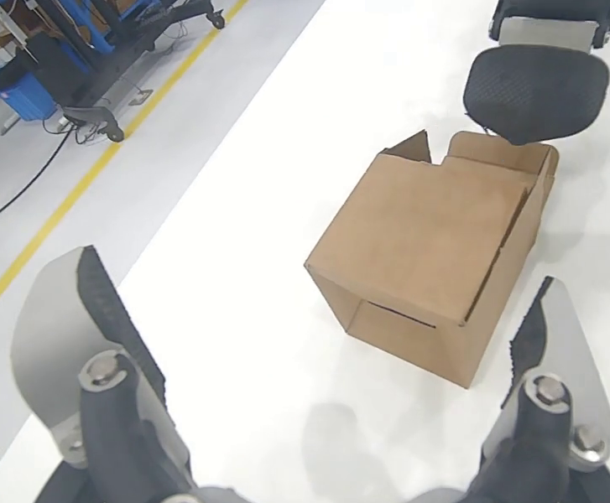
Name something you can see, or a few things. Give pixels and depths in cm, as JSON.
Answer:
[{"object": "carton", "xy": [435, 256], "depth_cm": 17.7}]

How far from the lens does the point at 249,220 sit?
35.0 cm

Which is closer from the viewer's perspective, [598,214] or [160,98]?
[598,214]

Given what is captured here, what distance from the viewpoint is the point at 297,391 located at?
0.245m

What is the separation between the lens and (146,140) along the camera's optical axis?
74.62 inches

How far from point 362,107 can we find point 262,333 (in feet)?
0.789

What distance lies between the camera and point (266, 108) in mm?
445

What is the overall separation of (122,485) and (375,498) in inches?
6.75

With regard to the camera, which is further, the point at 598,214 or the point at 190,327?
the point at 190,327

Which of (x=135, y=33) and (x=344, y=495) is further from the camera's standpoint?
(x=135, y=33)

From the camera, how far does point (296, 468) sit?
218 mm

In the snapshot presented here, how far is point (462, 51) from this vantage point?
0.388 metres

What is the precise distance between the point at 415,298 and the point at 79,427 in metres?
0.130

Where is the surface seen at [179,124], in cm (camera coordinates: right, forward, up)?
(-56.4, 185.5, 57.4)

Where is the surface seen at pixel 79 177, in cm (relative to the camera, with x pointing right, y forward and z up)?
(-105.4, 192.7, 34.7)

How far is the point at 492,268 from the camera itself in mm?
171

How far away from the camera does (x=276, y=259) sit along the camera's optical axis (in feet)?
1.028

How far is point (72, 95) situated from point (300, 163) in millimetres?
2162
